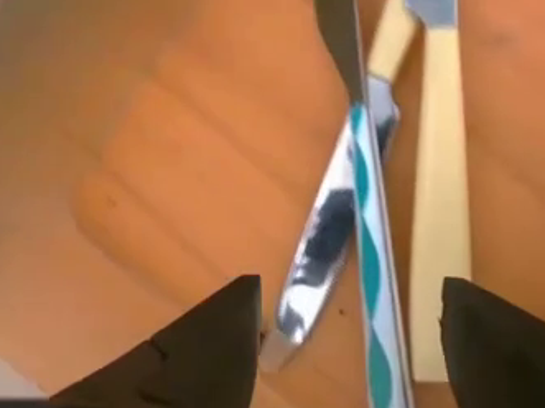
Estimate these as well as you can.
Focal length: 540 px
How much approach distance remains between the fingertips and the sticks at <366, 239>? Around 6.5 cm
